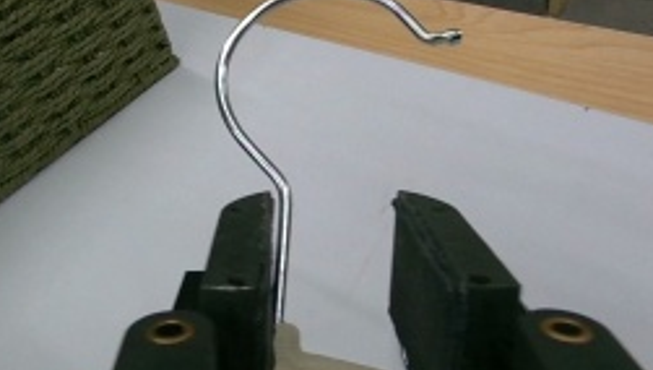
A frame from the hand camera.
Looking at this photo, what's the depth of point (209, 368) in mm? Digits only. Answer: 62
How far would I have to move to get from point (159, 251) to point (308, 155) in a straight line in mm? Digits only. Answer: 84
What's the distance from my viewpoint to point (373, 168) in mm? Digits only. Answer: 263
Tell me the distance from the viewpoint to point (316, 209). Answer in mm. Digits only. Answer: 251
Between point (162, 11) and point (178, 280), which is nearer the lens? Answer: point (178, 280)
